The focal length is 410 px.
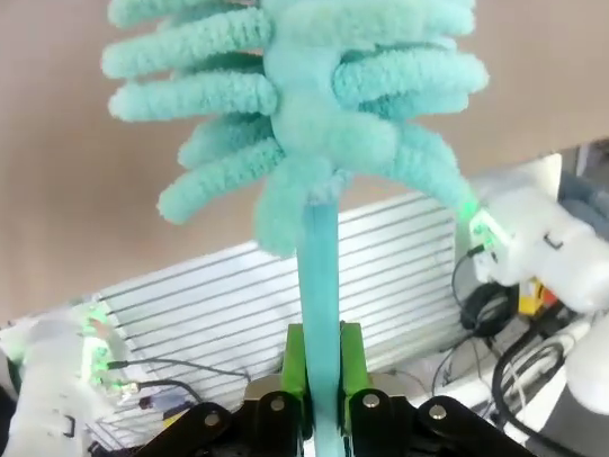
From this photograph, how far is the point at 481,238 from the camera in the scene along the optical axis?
644mm

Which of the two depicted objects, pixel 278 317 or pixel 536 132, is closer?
pixel 536 132

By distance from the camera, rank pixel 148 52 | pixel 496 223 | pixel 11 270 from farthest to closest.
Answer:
pixel 496 223 → pixel 11 270 → pixel 148 52

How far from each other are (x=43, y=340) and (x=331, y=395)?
60.6 cm

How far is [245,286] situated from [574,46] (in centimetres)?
57.0

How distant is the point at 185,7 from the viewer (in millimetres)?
79

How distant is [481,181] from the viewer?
618 mm

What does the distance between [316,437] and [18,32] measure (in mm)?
364

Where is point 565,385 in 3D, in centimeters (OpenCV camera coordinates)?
(75.3, 44.8, 94.6)

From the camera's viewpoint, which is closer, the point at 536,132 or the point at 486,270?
the point at 536,132

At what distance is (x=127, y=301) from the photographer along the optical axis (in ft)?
1.914

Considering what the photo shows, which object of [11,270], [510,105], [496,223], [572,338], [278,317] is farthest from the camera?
[572,338]

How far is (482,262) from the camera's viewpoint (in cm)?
67.9

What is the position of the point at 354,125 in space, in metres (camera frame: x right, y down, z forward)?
(0.010, -0.020, 0.079)

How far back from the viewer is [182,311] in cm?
61.4

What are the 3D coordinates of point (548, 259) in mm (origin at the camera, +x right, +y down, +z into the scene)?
(352, 42, 515)

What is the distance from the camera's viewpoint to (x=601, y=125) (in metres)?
0.448

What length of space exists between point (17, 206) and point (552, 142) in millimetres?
609

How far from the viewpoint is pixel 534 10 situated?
34.7cm

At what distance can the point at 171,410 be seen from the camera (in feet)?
2.361

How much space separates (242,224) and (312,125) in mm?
332

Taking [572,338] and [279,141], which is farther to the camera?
[572,338]

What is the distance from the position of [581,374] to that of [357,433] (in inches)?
18.12
